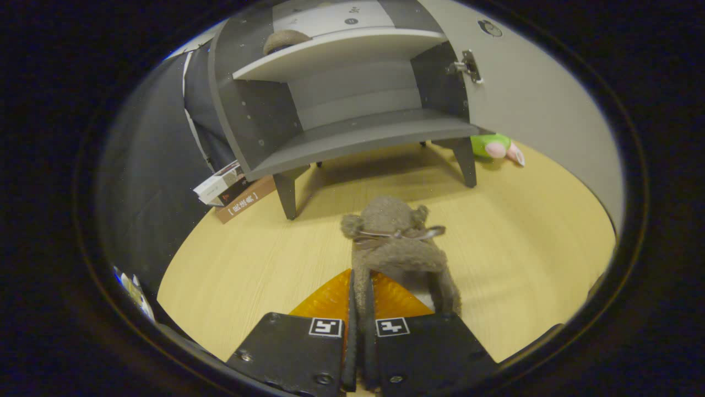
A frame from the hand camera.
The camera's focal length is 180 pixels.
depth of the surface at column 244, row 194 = 41 centimeters
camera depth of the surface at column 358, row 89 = 37 centimeters
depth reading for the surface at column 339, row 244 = 25 centimeters
